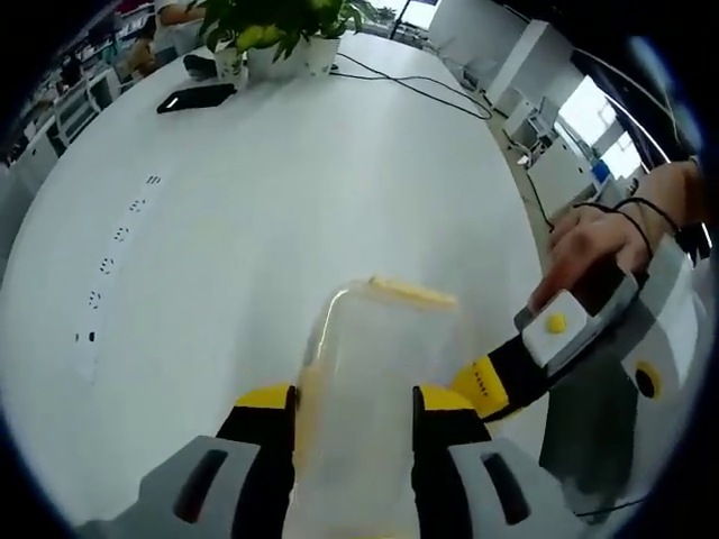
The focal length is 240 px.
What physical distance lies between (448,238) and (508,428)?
249 millimetres

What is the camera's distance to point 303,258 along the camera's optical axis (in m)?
0.219

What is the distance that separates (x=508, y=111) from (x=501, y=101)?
0.810 ft

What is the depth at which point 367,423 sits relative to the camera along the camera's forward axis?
0.176 metres

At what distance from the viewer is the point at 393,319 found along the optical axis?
0.217 meters

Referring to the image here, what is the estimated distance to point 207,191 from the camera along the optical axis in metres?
0.222

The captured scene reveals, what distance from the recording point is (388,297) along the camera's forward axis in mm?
224

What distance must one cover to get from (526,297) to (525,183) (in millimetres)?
2728

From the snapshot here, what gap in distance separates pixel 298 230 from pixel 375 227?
0.270 ft

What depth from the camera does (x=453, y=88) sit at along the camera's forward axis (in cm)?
59.3

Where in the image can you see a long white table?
[280,201]

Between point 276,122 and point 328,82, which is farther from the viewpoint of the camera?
point 328,82

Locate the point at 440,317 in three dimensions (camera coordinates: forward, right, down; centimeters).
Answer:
(22.9, 8.7, 3.9)

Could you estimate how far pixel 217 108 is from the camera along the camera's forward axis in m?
0.286

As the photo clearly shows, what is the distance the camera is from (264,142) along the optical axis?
0.269m

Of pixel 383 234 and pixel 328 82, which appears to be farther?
pixel 328 82

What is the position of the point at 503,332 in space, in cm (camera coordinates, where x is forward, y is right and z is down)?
(24.2, 17.9, 6.5)

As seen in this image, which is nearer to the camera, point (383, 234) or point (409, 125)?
point (383, 234)
